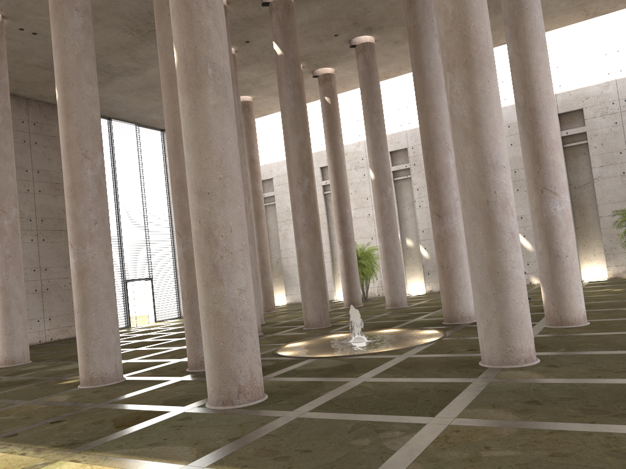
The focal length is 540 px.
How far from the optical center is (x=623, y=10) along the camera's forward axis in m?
22.7

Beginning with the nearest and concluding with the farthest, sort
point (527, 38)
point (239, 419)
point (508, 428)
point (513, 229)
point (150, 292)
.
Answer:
point (508, 428)
point (239, 419)
point (513, 229)
point (527, 38)
point (150, 292)

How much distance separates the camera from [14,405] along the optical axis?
9.39 meters

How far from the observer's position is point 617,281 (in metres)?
21.2

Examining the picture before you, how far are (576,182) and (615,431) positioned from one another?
2104 centimetres

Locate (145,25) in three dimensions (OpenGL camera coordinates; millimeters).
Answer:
(-5586, 6995, -18112)

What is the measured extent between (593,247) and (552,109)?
46.1 feet

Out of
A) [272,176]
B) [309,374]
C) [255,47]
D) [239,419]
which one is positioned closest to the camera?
[239,419]

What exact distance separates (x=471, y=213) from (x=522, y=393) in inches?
113

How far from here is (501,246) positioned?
805 cm

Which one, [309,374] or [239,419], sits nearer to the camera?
[239,419]

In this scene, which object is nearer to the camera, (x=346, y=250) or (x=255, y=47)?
(x=255, y=47)

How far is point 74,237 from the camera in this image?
10.5m

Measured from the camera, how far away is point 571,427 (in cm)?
507

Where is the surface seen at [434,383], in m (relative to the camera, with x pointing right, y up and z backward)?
(1.68, -2.05, -7.45)

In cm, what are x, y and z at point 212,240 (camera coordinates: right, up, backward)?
(-140, -9, -753)

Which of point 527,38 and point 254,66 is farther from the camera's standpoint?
point 254,66

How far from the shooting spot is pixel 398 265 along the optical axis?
20449 millimetres

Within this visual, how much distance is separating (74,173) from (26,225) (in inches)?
553

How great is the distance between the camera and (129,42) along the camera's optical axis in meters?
19.2

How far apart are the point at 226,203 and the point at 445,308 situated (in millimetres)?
8118

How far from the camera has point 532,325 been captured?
1195cm

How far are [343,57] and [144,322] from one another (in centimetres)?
1707
